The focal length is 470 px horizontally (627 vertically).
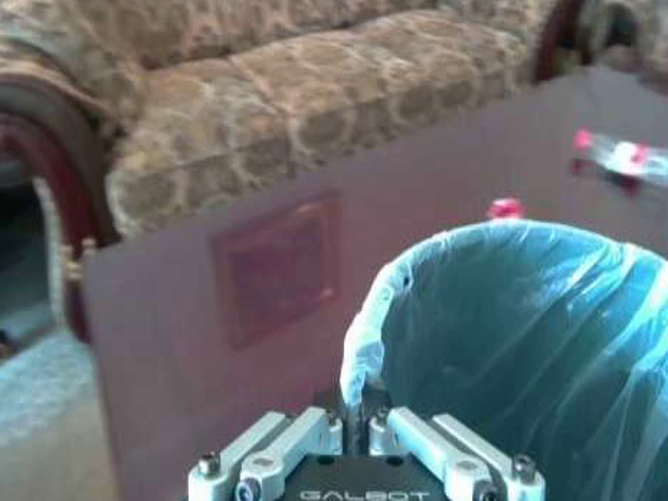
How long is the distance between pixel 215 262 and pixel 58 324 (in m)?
0.932

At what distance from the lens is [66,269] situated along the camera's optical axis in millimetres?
1287

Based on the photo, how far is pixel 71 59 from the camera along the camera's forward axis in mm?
1233

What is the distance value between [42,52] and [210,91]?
0.479 m

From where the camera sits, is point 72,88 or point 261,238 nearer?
point 261,238

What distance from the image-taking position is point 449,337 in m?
0.292

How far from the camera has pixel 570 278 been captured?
301 millimetres

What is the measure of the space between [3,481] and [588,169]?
4.976ft

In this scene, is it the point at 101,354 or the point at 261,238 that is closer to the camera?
the point at 101,354

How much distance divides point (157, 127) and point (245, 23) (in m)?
0.631

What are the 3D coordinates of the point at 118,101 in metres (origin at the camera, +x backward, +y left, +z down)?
(-1.308, 0.609, -0.317)

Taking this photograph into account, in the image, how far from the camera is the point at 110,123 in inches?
50.81

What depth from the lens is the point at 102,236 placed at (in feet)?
4.222

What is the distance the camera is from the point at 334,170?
3.575ft

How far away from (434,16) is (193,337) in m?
1.709

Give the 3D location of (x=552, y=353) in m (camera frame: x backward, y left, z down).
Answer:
(-0.306, -0.142, 0.050)

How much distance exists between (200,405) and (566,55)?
200.3 centimetres

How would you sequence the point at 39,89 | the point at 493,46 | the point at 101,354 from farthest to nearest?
the point at 493,46
the point at 39,89
the point at 101,354

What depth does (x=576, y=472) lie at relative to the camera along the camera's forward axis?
0.995ft

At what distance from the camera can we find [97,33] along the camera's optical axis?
1.318 m

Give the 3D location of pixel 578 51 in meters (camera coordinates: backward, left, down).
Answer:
(-2.038, -1.062, -0.652)

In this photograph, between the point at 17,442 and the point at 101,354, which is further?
the point at 17,442

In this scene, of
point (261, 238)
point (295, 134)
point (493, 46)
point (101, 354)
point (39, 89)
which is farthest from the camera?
point (493, 46)
